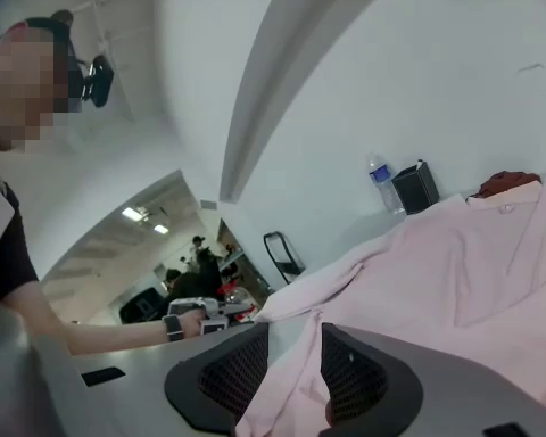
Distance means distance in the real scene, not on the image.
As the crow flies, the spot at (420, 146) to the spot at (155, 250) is 558.2 centimeters.
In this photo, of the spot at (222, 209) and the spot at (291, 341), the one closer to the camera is the spot at (291, 341).
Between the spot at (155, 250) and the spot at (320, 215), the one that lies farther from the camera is the spot at (155, 250).
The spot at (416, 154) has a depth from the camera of 39.5 centimeters.
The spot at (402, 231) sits 35.8 centimeters from the camera.
